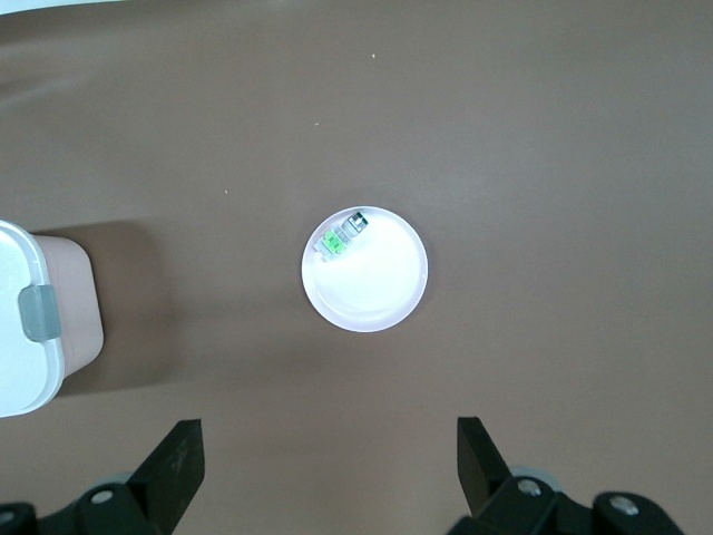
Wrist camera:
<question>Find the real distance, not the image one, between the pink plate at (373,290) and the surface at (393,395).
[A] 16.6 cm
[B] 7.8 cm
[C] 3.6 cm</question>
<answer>A</answer>
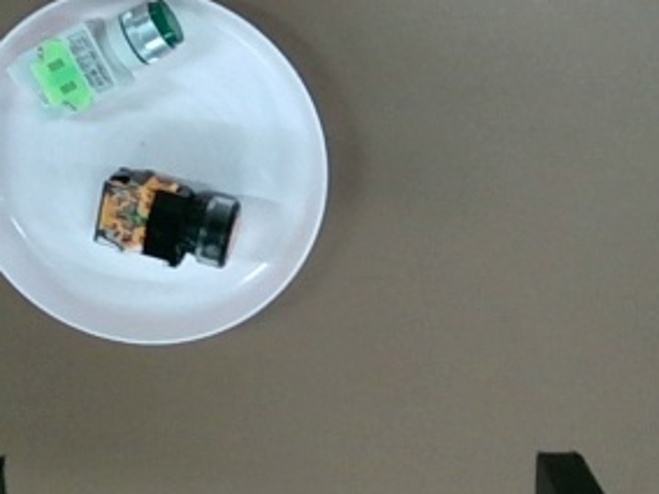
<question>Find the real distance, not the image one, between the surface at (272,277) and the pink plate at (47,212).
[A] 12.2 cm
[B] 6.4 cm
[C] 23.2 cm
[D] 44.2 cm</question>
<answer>A</answer>
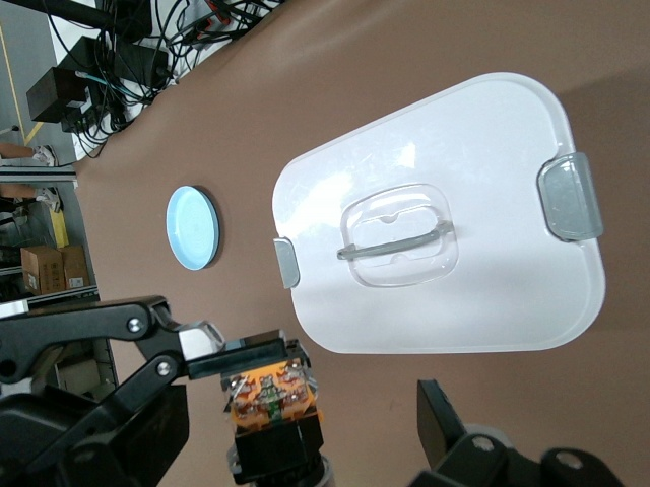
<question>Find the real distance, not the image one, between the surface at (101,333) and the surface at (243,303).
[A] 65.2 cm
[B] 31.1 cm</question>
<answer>A</answer>
